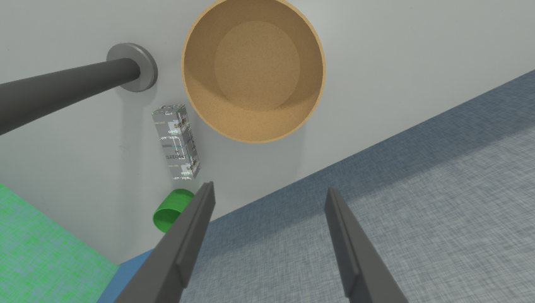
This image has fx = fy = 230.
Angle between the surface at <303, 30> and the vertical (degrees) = 14
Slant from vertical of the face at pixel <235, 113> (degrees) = 26
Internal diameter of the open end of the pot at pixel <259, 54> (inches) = 8.7
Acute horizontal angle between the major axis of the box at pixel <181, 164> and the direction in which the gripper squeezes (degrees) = 84
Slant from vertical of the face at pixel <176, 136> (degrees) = 90
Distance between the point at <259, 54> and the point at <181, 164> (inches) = 11.1
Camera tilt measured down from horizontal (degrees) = 62
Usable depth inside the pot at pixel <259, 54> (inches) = 3.5
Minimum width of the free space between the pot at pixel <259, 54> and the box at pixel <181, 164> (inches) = 2.4
